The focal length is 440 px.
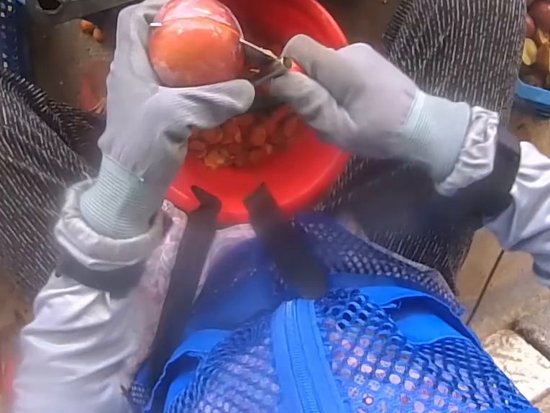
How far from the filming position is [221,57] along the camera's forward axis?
0.230 metres

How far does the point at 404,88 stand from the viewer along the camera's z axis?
274mm

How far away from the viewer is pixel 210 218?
45.6 centimetres

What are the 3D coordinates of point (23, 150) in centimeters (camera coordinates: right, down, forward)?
(-19.6, -3.6, 30.1)

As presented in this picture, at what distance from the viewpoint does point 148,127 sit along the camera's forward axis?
226 mm

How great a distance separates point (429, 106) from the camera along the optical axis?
287 mm

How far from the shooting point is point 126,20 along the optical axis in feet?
0.779

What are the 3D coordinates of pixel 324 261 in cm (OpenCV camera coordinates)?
(4.1, 4.7, 36.6)

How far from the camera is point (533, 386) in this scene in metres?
0.557

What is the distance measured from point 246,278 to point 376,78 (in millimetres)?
204

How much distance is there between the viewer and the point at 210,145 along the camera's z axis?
63.9cm

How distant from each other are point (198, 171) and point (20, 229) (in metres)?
0.344

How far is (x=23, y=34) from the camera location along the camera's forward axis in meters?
0.629

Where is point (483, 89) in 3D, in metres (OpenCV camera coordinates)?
(0.166, -0.087, 0.313)
